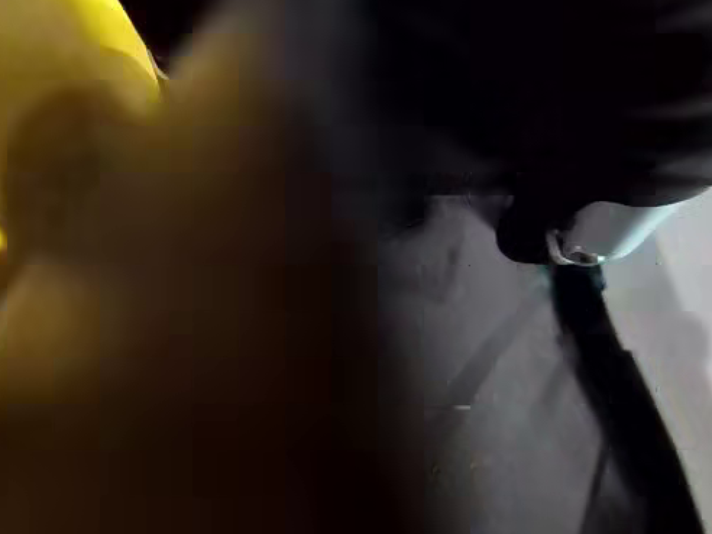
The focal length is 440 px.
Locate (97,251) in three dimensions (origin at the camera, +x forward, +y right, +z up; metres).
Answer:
(0.051, -0.029, 0.002)

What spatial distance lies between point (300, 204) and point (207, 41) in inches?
1.11

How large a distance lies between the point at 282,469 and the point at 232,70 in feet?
0.180

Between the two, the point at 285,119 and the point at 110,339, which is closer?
the point at 110,339

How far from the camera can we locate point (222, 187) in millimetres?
64

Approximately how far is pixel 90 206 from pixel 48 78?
2.1 centimetres

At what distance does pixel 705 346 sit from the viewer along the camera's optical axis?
0.513 meters

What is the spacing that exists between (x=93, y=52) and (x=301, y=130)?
31mm

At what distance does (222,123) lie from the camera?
0.204 feet

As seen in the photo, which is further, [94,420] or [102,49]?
[102,49]

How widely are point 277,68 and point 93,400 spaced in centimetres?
5.4

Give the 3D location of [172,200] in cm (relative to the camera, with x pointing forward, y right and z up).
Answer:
(6.4, -2.6, 1.0)

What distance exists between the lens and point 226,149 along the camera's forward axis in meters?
0.063

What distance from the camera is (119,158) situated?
67mm

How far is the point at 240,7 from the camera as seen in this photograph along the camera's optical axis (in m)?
0.073

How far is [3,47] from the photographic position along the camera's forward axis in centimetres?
6.2

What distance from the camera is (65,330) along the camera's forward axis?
0.044 metres

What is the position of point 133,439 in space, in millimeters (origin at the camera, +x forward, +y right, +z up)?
(39, -19, -15)

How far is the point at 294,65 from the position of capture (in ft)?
0.239

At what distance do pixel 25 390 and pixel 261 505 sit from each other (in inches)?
0.91
